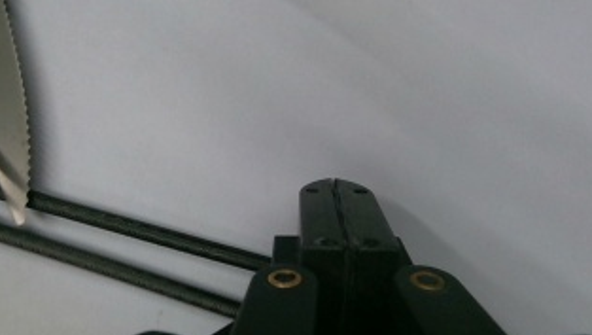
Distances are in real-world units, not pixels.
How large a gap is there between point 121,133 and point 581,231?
0.448ft

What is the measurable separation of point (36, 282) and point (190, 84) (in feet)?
0.223

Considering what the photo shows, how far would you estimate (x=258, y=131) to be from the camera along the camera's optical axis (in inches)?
4.71

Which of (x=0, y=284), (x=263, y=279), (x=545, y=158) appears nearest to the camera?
(x=263, y=279)

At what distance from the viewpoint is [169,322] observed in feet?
0.350

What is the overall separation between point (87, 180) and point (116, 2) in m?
0.057

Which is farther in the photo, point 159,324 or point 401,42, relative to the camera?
point 401,42

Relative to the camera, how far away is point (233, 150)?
117 mm

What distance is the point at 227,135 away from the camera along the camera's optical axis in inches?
4.65

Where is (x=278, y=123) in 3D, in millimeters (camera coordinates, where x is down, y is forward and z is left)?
(-13, 121, 5)

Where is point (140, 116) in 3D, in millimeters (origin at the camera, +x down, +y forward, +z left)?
(-15, 118, 45)

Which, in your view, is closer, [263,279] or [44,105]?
[263,279]

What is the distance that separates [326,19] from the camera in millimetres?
132

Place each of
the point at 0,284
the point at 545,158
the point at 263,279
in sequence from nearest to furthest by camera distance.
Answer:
the point at 263,279
the point at 0,284
the point at 545,158

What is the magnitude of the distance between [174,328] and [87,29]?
0.092 m

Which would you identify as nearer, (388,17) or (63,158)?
(63,158)

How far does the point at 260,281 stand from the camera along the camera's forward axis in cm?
6.6

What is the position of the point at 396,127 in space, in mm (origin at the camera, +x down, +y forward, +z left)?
(-12, 126, -30)

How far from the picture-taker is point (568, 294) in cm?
11.6

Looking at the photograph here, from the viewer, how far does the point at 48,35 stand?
12.5 cm

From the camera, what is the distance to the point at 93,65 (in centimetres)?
12.2

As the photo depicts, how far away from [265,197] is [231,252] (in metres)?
0.018
